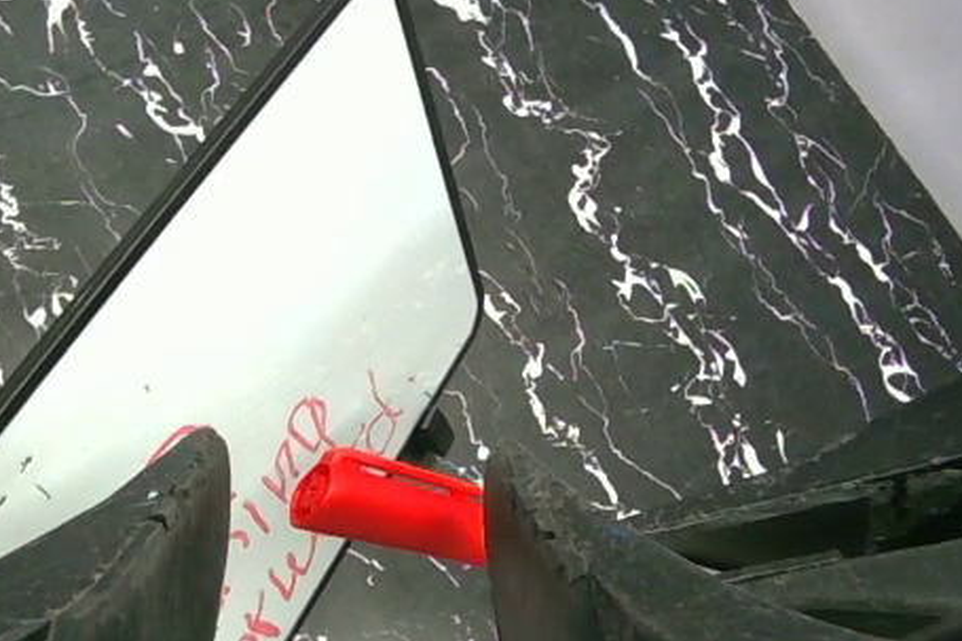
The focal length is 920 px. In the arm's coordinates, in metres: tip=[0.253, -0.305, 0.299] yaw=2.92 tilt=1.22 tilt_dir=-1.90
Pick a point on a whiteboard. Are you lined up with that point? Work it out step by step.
Whiteboard: at (280, 328)
Spot straight below the gripper: (349, 457)
Error right in the image ≈ 0.016 m, after correcting for the viewing angle (in raw pixels, the point is left of the landing spot)
Error up in the image ≈ 0.075 m
Image right, in the arm's axes = (cos(yaw), sin(yaw)) = (cos(2.92), sin(2.92)) = (-0.976, 0.220)
Image up, in the arm's axes = (-sin(yaw), cos(yaw)) = (-0.220, -0.976)
Move = error right × image right + error up × image up = 0.016 × (-0.976, 0.220) + 0.075 × (-0.220, -0.976) = (-0.032, -0.070) m
New position = tip + move = (0.253, -0.305) + (-0.032, -0.070) = (0.221, -0.375) m
Length of the move = √((-0.032)² + (-0.070)²) = 0.077 m
Lined up (within 0.02 m)? 0.077 ≥ 0.02, so no
